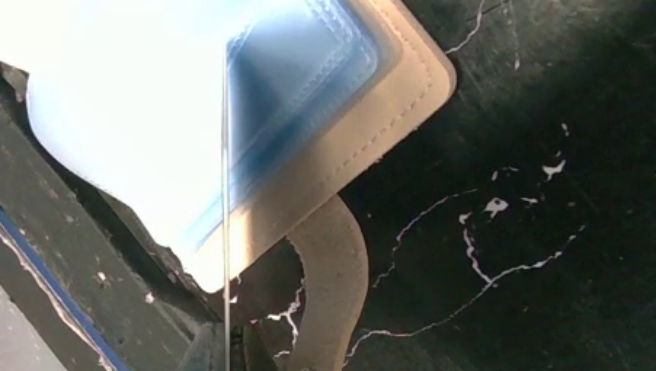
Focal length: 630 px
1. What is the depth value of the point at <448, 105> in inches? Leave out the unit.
4.7
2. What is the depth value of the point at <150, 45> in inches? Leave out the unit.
5.7
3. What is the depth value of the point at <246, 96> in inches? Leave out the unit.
5.5
